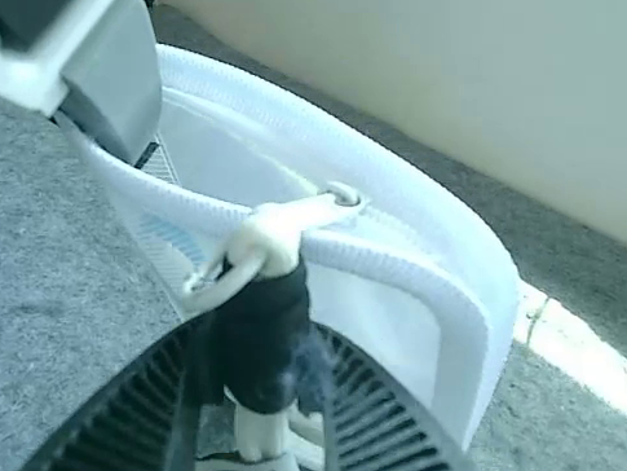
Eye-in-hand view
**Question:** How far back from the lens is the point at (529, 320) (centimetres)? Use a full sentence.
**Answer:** The distance between the lens and the point at (529, 320) is 38.5cm.

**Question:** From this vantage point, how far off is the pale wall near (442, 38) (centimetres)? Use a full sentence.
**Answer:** The camera sees the pale wall near (442, 38) at a depth of 50.0cm.

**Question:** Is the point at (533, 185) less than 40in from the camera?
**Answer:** Yes.

